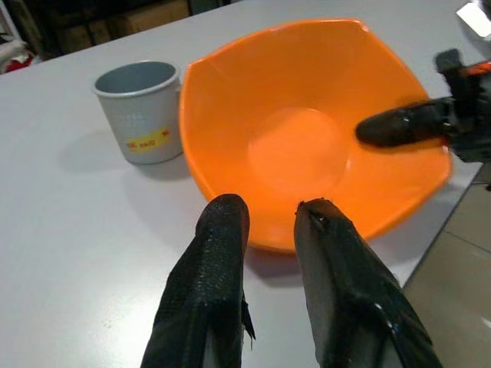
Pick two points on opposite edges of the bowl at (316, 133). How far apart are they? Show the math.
True size ≈ 19.3 cm
Edge pixels: (195, 181), (424, 91)
Size in pixels = √((424 − 195)² + (181 − 91)²) = 246 px
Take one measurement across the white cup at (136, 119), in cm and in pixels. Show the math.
True size ≈ 10.0 cm
Edge pixels: (135, 64), (138, 163)
Size in pixels = √((138 − 135)² + (163 − 64)²) = 99 px
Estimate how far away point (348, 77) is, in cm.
27.7
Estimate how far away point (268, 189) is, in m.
0.26
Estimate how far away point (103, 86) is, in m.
0.30
